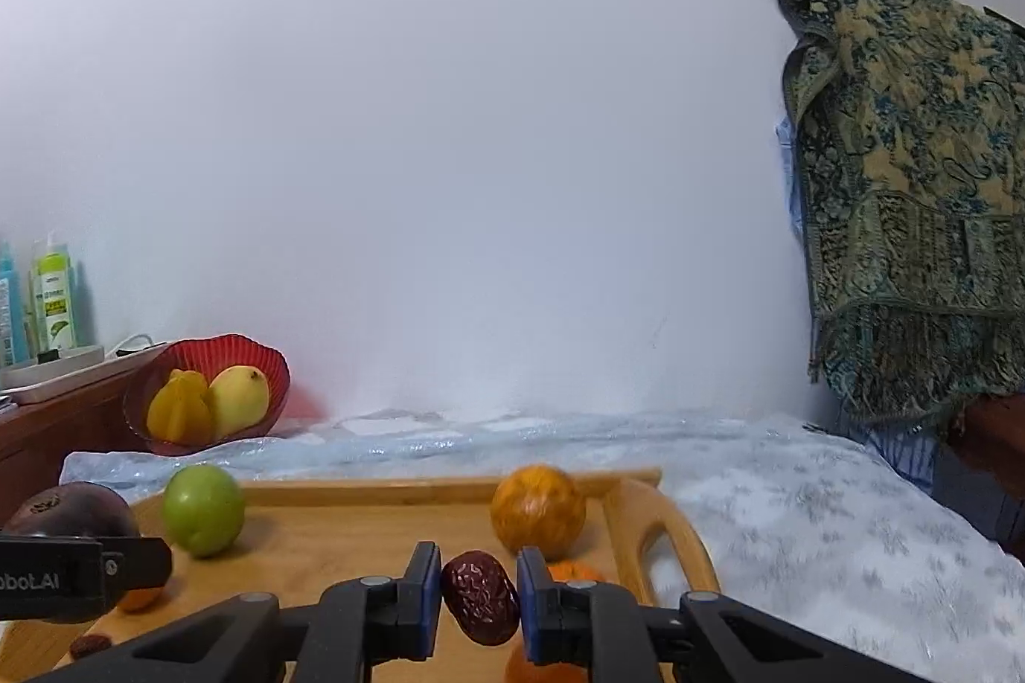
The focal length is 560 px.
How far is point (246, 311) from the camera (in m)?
0.751
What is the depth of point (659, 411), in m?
0.727
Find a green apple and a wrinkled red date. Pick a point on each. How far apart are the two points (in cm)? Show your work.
Green apple: at (202, 497), depth ≈ 31.2 cm
Wrinkled red date: at (476, 587), depth ≈ 12.5 cm
Gap in the image plane ≈ 17.1 cm
Depth gap = 31.2 - 12.5 = 18.7 cm
Distance = √(gap in the image plane² + depth gap²) = √(17.1² + 18.7²) = 25.3 cm
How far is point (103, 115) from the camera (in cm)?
67.4
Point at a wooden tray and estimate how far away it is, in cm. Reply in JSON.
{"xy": [310, 537], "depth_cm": 34.8}
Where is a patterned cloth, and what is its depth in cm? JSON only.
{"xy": [942, 245], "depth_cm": 50.8}
